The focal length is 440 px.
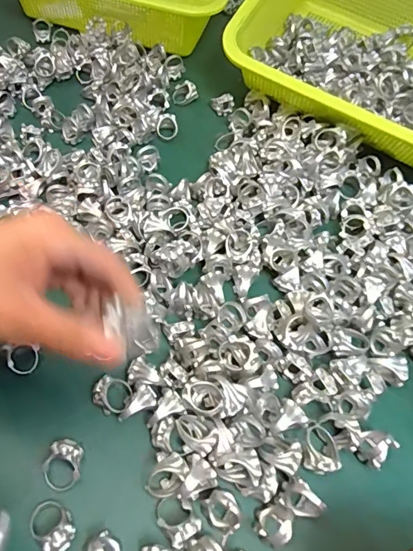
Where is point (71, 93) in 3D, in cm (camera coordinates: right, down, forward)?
(-14.8, -19.9, 43.9)

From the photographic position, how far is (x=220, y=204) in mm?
367

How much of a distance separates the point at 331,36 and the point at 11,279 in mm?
443

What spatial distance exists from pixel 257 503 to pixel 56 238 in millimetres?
203

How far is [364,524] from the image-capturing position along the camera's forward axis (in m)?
0.291

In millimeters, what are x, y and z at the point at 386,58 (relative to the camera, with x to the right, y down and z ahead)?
(183, -230, 472)

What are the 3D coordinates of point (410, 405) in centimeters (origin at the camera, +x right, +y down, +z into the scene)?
(13.3, 8.4, 33.4)

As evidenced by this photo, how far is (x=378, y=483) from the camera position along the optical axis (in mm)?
305

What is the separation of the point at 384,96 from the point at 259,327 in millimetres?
290

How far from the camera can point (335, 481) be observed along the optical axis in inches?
11.86

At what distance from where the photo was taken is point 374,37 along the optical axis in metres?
0.473

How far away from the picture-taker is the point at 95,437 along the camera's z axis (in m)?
0.280

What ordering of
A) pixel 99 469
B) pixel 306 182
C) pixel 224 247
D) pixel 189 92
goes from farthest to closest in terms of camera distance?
pixel 189 92, pixel 306 182, pixel 224 247, pixel 99 469

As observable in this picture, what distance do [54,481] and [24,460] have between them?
23 millimetres

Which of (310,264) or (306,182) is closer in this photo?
(310,264)

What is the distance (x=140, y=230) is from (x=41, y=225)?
16.8cm

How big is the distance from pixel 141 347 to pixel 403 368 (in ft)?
0.582

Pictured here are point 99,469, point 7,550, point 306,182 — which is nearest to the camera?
point 7,550

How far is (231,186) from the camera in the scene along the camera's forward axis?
38.3 cm

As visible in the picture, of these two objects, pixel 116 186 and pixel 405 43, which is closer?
pixel 116 186

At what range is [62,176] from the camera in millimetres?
347

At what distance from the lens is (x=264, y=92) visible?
0.451 metres

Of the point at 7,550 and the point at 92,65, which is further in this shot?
the point at 92,65
